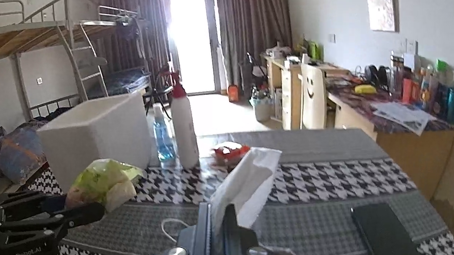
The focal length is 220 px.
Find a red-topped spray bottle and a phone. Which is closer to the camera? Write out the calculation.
Red-topped spray bottle: pixel (186, 139), depth: about 43.2 cm
Phone: pixel (391, 248), depth: about 20.4 cm
Compare the depths: 20.4 < 43.2
Closer: phone
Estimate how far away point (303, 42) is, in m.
2.498
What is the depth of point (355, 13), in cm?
123.3
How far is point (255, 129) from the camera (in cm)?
244.8
